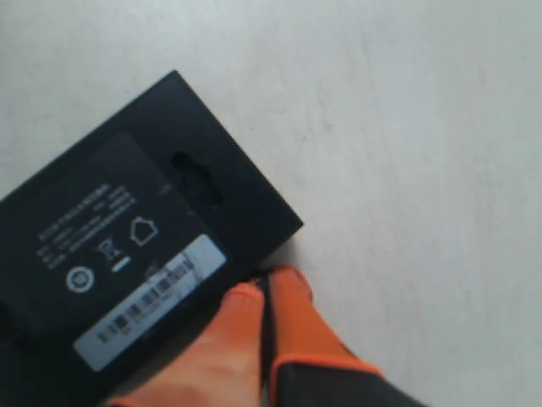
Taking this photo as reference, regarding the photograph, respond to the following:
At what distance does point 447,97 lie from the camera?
13.2cm

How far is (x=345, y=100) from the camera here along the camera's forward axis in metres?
0.129

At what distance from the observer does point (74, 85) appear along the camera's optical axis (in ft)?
0.399

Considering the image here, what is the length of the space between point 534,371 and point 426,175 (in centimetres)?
7.0

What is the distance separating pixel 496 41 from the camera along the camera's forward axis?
135 millimetres

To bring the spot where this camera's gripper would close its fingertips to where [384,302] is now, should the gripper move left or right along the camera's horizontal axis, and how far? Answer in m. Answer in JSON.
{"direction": "right", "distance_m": 0.035}

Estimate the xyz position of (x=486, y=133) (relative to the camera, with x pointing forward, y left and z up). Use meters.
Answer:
(0.133, -0.068, 0.017)

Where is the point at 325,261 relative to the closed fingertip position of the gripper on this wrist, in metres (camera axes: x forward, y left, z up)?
(0.006, -0.017, 0.009)

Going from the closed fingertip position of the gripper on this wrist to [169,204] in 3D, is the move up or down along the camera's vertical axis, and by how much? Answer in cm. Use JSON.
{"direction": "up", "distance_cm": 2.8}

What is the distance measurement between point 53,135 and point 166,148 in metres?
0.043

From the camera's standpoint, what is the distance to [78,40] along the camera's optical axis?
0.402 ft

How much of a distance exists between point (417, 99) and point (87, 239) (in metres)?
0.102

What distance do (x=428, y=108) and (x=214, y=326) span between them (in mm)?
93

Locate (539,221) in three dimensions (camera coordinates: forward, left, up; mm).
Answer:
(133, -85, -11)

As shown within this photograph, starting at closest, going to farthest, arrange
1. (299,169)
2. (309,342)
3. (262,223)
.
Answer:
(309,342), (262,223), (299,169)

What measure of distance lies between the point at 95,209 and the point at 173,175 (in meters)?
0.019

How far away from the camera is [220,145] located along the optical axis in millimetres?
102

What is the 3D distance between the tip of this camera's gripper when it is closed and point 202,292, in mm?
26

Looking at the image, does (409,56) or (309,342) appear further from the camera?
(409,56)

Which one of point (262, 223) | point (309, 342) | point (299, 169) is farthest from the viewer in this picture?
point (299, 169)

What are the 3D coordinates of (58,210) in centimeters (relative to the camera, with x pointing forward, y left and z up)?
(9.6, 4.8, -0.5)

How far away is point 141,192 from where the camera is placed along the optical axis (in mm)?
99

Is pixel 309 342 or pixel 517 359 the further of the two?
pixel 517 359

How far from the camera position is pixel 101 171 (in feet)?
0.321

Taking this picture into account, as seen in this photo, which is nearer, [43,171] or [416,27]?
[43,171]

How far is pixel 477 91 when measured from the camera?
13.3 centimetres

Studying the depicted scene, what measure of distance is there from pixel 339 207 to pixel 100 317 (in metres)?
0.071
